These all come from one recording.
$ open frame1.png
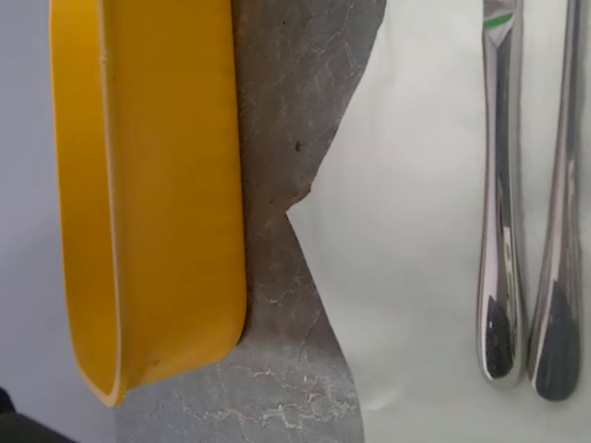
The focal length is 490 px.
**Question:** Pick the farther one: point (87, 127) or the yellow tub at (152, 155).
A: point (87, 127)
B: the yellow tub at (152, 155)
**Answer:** A: point (87, 127)

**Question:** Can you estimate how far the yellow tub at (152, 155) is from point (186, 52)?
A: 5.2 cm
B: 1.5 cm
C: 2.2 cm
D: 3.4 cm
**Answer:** A: 5.2 cm

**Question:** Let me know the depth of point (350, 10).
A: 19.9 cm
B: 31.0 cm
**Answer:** A: 19.9 cm

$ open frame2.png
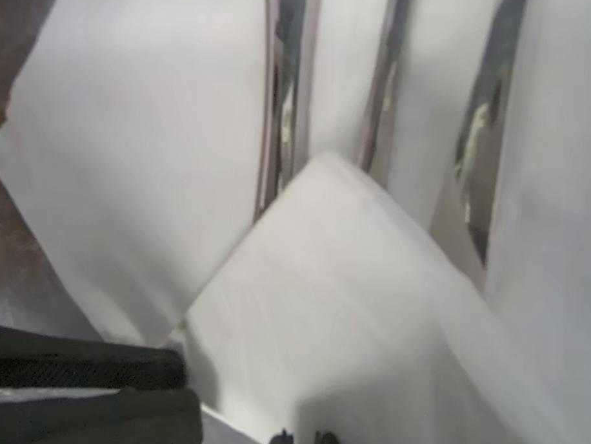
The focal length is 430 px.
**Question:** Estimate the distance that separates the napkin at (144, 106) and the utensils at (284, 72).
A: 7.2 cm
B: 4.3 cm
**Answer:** B: 4.3 cm

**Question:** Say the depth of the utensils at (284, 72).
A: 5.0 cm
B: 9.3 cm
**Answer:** B: 9.3 cm

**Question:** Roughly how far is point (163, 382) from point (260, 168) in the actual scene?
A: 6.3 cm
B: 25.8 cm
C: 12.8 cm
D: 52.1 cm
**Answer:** A: 6.3 cm

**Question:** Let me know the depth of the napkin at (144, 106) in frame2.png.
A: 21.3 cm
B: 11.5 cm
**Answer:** B: 11.5 cm

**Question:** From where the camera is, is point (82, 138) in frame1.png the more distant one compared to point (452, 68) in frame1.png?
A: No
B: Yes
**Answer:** B: Yes

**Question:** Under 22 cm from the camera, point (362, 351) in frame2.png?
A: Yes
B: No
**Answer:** A: Yes

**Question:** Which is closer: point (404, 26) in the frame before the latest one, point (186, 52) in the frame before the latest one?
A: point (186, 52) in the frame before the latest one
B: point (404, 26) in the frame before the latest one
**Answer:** B: point (404, 26) in the frame before the latest one

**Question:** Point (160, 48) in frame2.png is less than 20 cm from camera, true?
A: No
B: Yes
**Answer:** B: Yes

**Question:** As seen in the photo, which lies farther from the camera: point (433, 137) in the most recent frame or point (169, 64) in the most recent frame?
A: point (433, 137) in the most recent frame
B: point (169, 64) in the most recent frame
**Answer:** B: point (169, 64) in the most recent frame

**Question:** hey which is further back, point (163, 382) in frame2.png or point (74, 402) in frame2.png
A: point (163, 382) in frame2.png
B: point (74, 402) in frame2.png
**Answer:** A: point (163, 382) in frame2.png

